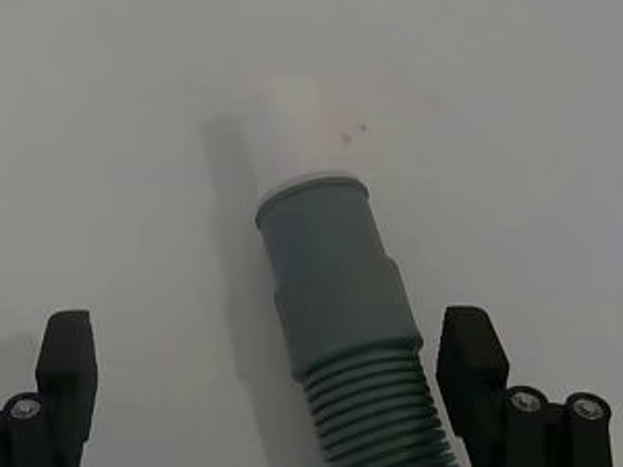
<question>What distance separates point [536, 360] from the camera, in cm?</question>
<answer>Roughly 19.0 centimeters.</answer>
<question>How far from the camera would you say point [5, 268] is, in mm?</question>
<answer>Roughly 182 millimeters.</answer>
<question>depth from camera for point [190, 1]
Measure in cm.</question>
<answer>Roughly 21.9 centimeters.</answer>
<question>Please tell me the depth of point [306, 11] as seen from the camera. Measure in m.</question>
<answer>Roughly 0.222 meters.</answer>
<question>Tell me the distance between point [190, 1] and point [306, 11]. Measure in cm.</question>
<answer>Roughly 3.2 centimeters.</answer>
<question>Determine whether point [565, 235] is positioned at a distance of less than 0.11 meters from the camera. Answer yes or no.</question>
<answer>No.</answer>
